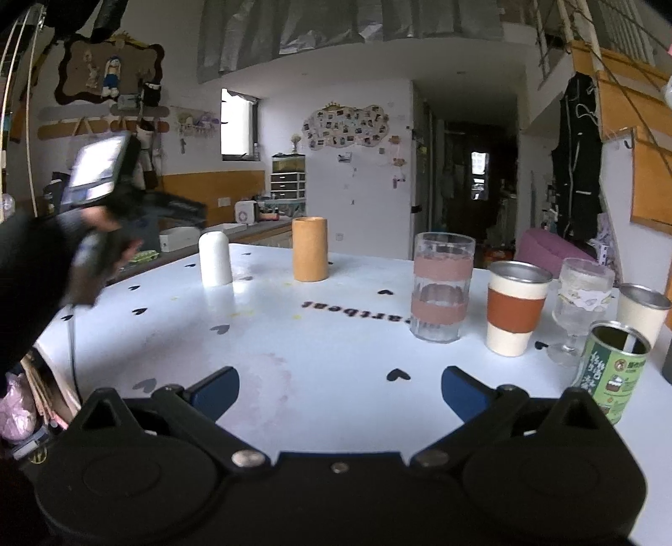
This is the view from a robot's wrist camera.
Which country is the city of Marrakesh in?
Morocco

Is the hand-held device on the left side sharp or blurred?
Blurred, apparently by motion

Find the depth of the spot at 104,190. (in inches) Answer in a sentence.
The spot at 104,190 appears at a camera distance of 7.9 inches.

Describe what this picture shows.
A white table with dark heart shapes on it holds several cups, glasses, a can and two cylindrical objects in a home with wooden stairs, while an arm holds a device on the left and dark gripper jaws show at the bottom.

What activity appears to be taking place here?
Someone seems to be using hand-held grippers to handle the cups and other items on a table.

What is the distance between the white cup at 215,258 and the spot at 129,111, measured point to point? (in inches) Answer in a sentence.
The distance separating the white cup at 215,258 and the spot at 129,111 is roughly 81.2 inches.

